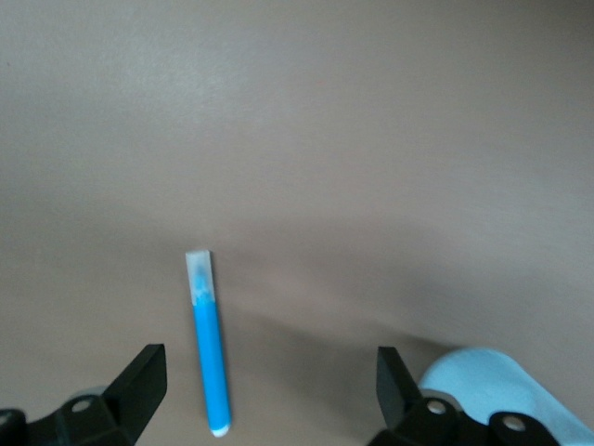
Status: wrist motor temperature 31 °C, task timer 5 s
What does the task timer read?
The task timer reads 5 s.
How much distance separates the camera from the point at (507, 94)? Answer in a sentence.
The depth is 228mm.
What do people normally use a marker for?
Drawing or writing
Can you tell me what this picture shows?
A blue marker with a clear cap lies on a plain greyish surface, with two black gripper fingers and part of a light blue object at the bottom edge.
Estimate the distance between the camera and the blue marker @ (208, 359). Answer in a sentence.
The camera is 246mm from the blue marker @ (208, 359).
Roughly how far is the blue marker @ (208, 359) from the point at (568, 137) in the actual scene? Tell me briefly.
281mm
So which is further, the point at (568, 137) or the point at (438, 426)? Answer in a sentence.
That's the point at (568, 137).
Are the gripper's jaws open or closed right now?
Open
